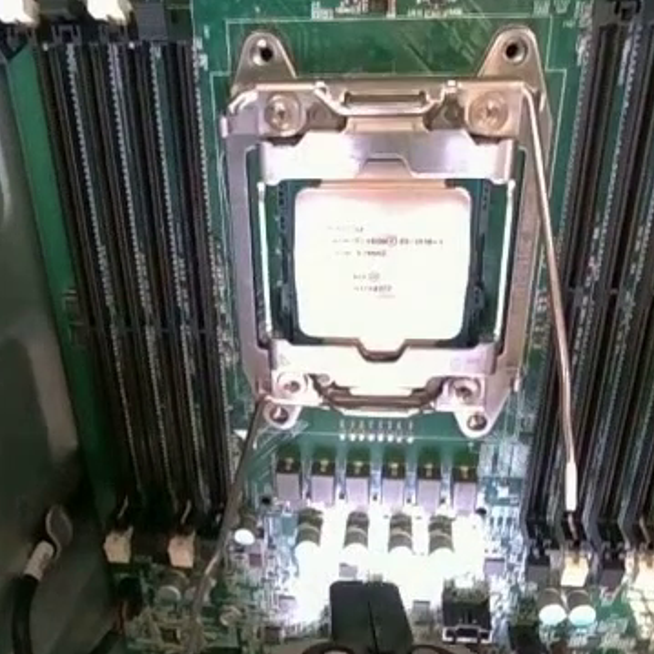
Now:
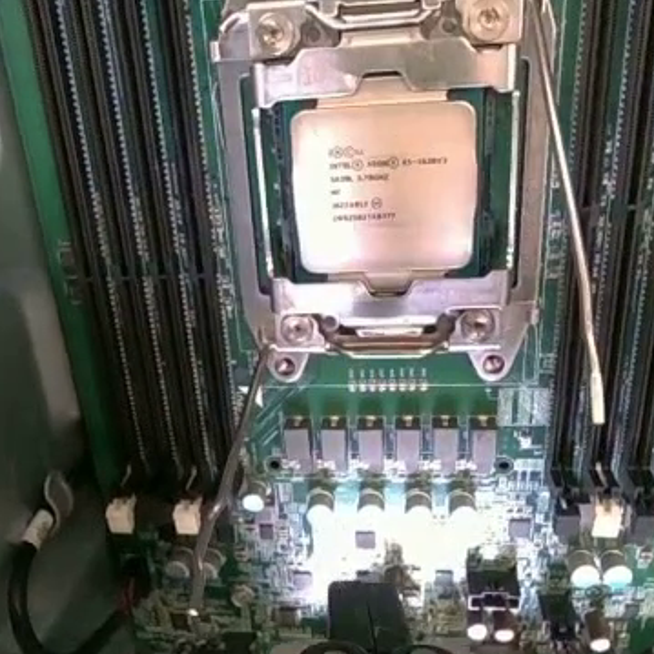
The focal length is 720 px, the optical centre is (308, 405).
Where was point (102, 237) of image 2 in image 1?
[107, 288]
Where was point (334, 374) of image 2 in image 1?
[325, 423]
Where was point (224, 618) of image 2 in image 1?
[212, 634]
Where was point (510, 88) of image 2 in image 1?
[506, 179]
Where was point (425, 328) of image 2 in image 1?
[414, 390]
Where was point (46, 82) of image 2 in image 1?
[56, 144]
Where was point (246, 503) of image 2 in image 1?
[238, 536]
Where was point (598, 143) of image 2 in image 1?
[586, 229]
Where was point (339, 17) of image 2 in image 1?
[346, 104]
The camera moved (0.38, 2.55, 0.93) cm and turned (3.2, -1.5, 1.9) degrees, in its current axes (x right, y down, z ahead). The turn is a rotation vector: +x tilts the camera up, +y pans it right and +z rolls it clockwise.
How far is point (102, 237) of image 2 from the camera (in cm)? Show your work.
Match in image 1: (107, 288)
Lens distortion: small
With the camera's turn undone = (107, 288) rotated by (-3.2, 1.5, -1.9) degrees = (125, 336)
Shift in y = 336 - 237 = 99 px
Pixels from centre = 336 - 405 = -69 px
Depth = (focal length * move down - pixels from centre * move ahead) / shift = (720 * 2.55 - (-69) * 0.93) / 99 = (1836 - (-64.17)) / 99 = 1900.17 / 99 = 19.2 cm
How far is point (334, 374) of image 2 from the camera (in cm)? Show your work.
Match in image 1: (325, 423)
Lens distortion: small
With the camera's turn undone = (325, 423) rotated by (-3.2, 1.5, -1.9) degrees = (345, 462)
Shift in y = 462 - 374 = 88 px
Pixels from centre = 462 - 405 = 57 px
Depth = (focal length * move down - pixels from centre * move ahead) / shift = (720 * 2.55 - 57 * 0.93) / 88 = (1836 - 53.01) / 88 = 1782.99 / 88 = 20.3 cm
